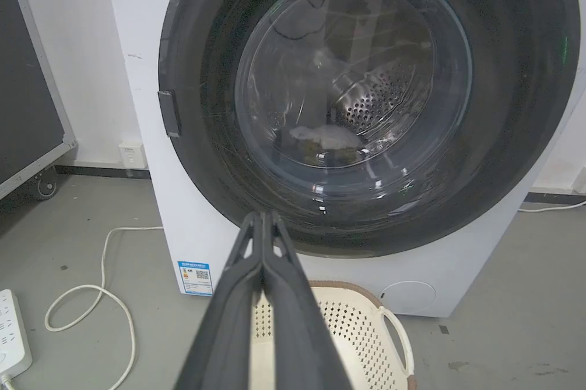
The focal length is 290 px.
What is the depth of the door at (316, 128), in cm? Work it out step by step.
Real size ≈ 48.7 cm
Edges: (166, 128), (554, 128)
Size in pixels = 554 - 166 = 388 px
Depth = focal length * real size / size in pixels = 290 * 48.7 / 388 = 36.4 cm
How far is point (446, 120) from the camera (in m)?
0.396
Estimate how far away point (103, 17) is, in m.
0.846
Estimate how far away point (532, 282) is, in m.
0.729
